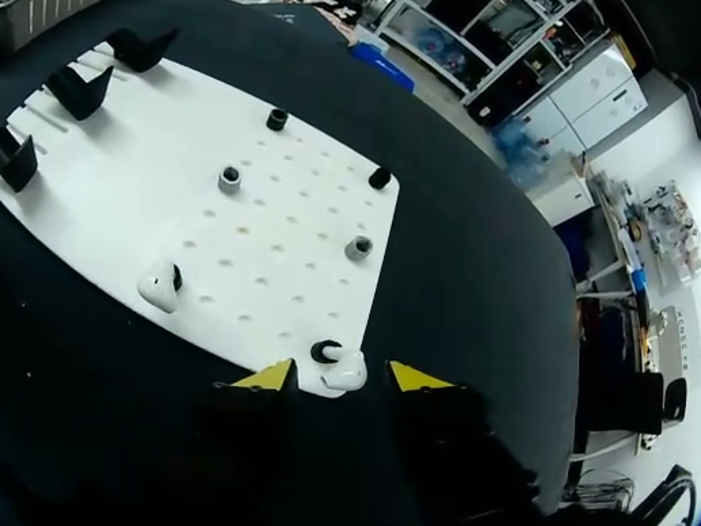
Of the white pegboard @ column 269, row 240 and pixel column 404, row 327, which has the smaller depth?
The white pegboard @ column 269, row 240 is nearer.
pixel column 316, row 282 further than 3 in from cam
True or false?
true
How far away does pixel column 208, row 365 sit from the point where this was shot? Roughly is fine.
The camera is 11 cm from pixel column 208, row 365.
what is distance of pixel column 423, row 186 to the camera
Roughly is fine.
24 cm from the camera.
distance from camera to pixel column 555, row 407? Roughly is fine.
Close to 24 cm.
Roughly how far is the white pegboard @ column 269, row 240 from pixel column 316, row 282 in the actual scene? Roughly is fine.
It comes to 3 cm.
